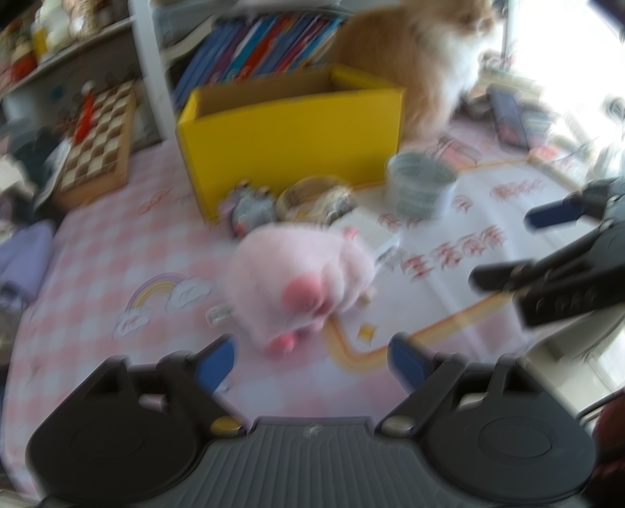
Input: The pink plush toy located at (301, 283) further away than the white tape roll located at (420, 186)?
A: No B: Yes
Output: A
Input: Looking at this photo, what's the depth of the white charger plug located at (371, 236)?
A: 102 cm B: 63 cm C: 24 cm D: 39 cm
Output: C
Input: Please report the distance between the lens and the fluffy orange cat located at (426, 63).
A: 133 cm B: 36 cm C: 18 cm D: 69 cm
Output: B
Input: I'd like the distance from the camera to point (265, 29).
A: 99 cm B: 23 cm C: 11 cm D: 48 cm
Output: D
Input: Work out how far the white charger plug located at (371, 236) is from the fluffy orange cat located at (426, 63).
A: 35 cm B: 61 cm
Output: A
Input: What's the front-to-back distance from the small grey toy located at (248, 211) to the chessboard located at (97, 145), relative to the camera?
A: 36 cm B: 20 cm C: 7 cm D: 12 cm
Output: D
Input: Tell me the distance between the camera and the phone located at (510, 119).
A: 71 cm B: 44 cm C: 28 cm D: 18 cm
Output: B
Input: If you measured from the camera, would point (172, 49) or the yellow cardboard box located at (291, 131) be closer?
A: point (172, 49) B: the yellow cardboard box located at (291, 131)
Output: B
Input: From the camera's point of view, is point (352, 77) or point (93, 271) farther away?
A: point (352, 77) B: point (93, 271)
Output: A
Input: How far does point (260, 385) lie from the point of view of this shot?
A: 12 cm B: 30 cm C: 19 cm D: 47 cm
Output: C
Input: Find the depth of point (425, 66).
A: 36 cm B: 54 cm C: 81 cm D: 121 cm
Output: A
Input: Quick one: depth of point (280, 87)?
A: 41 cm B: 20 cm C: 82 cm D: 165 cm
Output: A
